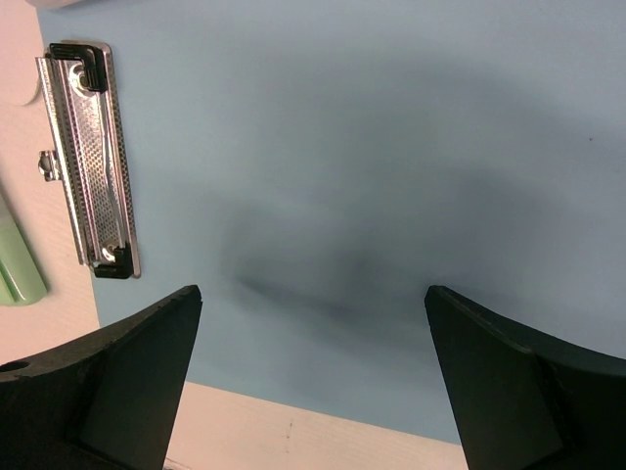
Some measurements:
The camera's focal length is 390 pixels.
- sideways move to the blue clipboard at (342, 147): 1.1 centimeters to the right
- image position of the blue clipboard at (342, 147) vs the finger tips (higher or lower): higher
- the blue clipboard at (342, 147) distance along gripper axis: 3.4 centimeters
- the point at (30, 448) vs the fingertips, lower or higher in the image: lower
